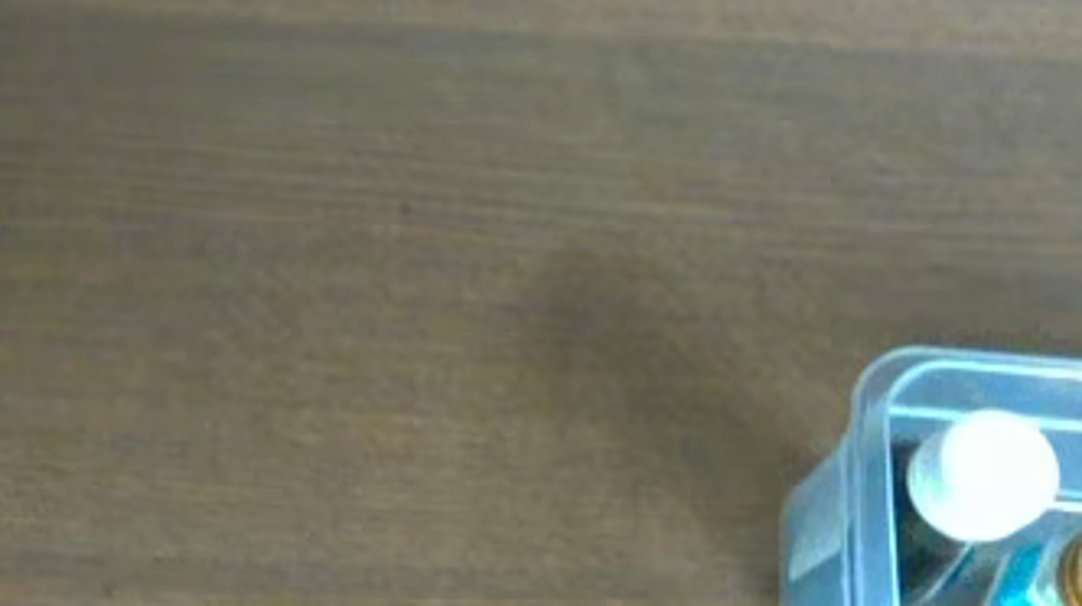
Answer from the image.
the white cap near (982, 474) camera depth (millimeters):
264
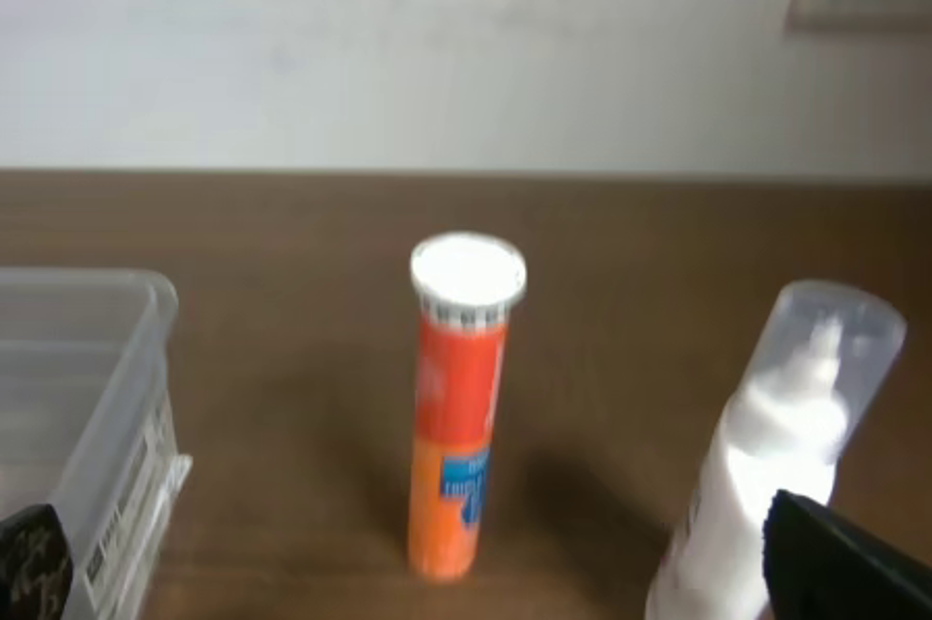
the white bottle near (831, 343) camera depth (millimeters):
176
